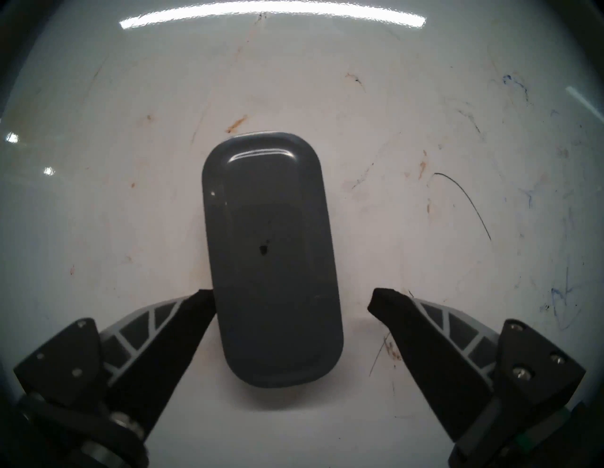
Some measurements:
Prompt: Say the depth of the spot at (x=144, y=157). Reply in plain English.
Response: Estimated at 12.9 centimetres.

Prompt: Need depth of the spot at (x=351, y=261) from the camera. Reply in plain English.
Response: Roughly 13.5 centimetres.

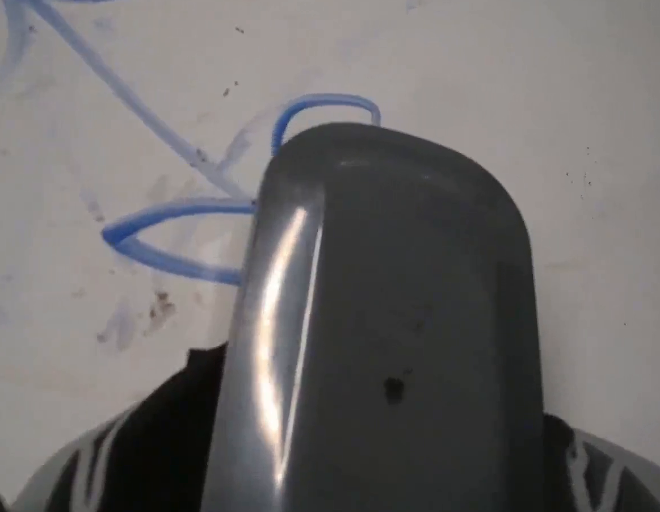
Prompt: Say the depth of the spot at (x=55, y=228). Reply in plain English.
Response: Estimated at 10.3 centimetres.

Prompt: Need depth of the spot at (x=324, y=343) from the camera. Reply in plain English.
Response: Roughly 8.9 centimetres.

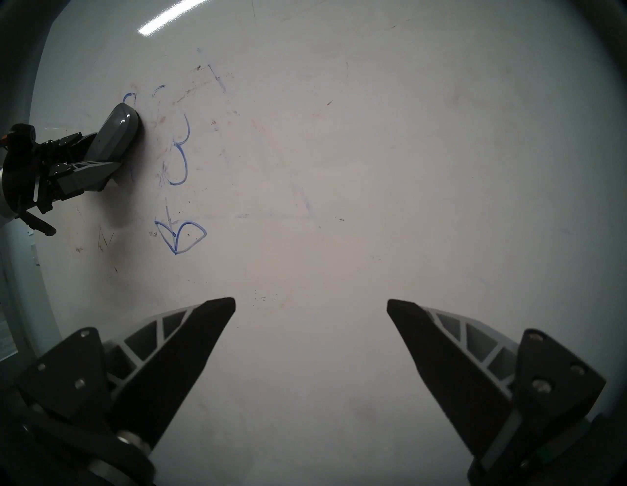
Prompt: Say the depth of the spot at (x=382, y=255). Reply in plain English.
Response: Estimated at 21.7 centimetres.

Prompt: Need depth of the spot at (x=357, y=129) from the camera. Reply in plain English.
Response: Roughly 20.4 centimetres.

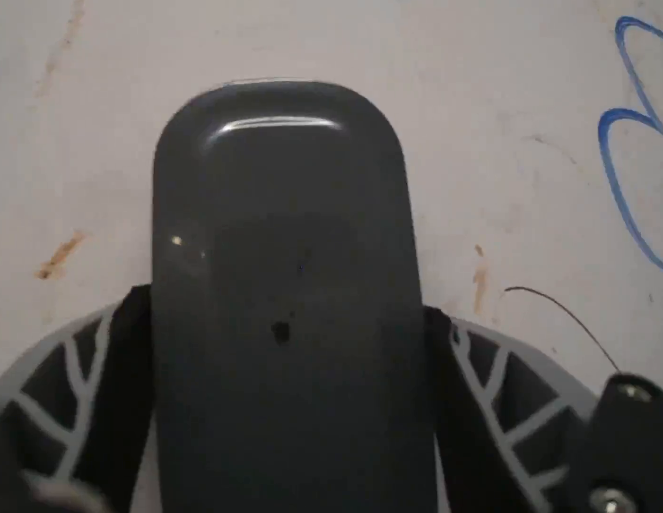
Prompt: Say the depth of the spot at (x=473, y=348). Reply in plain English.
Response: Estimated at 9.9 centimetres.

Prompt: Need depth of the spot at (x=374, y=139) from the camera. Reply in plain English.
Response: Roughly 10.8 centimetres.

